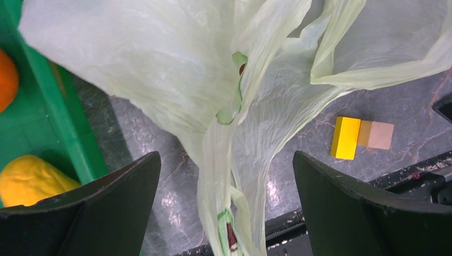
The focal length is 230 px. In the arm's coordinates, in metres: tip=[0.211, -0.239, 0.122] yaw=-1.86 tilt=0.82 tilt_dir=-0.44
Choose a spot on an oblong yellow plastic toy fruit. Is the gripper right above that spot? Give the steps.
Oblong yellow plastic toy fruit: pixel (33, 181)
Where the gripper would land: (222, 152)
Gap right in the picture ~ -0.157 m
Gap up in the picture ~ -0.030 m
Picture right, in the arm's axes = (cos(yaw), sin(yaw)) = (cos(-1.86), sin(-1.86)) = (-0.285, -0.958)
Picture up, in the arm's axes = (-sin(yaw), cos(yaw)) = (0.958, -0.285)
Move = gap right * picture right + gap up * picture up = -0.157 * (-0.285, -0.958) + (-0.030) * (0.958, -0.285) = (0.016, 0.159) m
New position = tip + move = (0.211, -0.239) + (0.016, 0.159) = (0.227, -0.080) m
Length of the move = sqrt(0.016**2 + 0.159**2) = 0.160 m
Lined up (within 0.02 m)? 0.160 >= 0.02, so no
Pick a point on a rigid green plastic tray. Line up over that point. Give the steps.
Rigid green plastic tray: pixel (46, 132)
Where the gripper would land: (222, 152)
Gap right in the picture ~ -0.165 m
Gap up in the picture ~ 0.010 m
Picture right, in the arm's axes = (cos(yaw), sin(yaw)) = (cos(-1.86), sin(-1.86)) = (-0.285, -0.958)
Picture up, in the arm's axes = (-sin(yaw), cos(yaw)) = (0.958, -0.285)
Move = gap right * picture right + gap up * picture up = -0.165 * (-0.285, -0.958) + 0.010 * (0.958, -0.285) = (0.057, 0.155) m
New position = tip + move = (0.211, -0.239) + (0.057, 0.155) = (0.268, -0.084) m
Length of the move = sqrt(0.057**2 + 0.155**2) = 0.165 m
Lined up already (within 0.02 m)? 0.165 >= 0.02, so no
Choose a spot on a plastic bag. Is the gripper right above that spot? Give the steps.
Plastic bag: pixel (175, 54)
Where the gripper would land: (222, 152)
Gap right in the picture ~ -0.032 m
Gap up in the picture ~ 0.067 m
Picture right, in the arm's axes = (cos(yaw), sin(yaw)) = (cos(-1.86), sin(-1.86)) = (-0.285, -0.958)
Picture up, in the arm's axes = (-sin(yaw), cos(yaw)) = (0.958, -0.285)
Move = gap right * picture right + gap up * picture up = -0.032 * (-0.285, -0.958) + 0.067 * (0.958, -0.285) = (0.073, 0.012) m
New position = tip + move = (0.211, -0.239) + (0.073, 0.012) = (0.284, -0.227) m
Length of the move = sqrt(0.073**2 + 0.012**2) = 0.074 m
Lined up (within 0.02 m)? 0.074 >= 0.02, so no
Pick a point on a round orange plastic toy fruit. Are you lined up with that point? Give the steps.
Round orange plastic toy fruit: pixel (7, 77)
Where the gripper would land: (222, 152)
Gap right in the picture ~ -0.176 m
Gap up in the picture ~ 0.059 m
Picture right, in the arm's axes = (cos(yaw), sin(yaw)) = (cos(-1.86), sin(-1.86)) = (-0.285, -0.958)
Picture up, in the arm's axes = (-sin(yaw), cos(yaw)) = (0.958, -0.285)
Move = gap right * picture right + gap up * picture up = -0.176 * (-0.285, -0.958) + 0.059 * (0.958, -0.285) = (0.107, 0.152) m
New position = tip + move = (0.211, -0.239) + (0.107, 0.152) = (0.318, -0.087) m
Length of the move = sqrt(0.107**2 + 0.152**2) = 0.186 m
Lined up (within 0.02 m)? 0.186 >= 0.02, so no
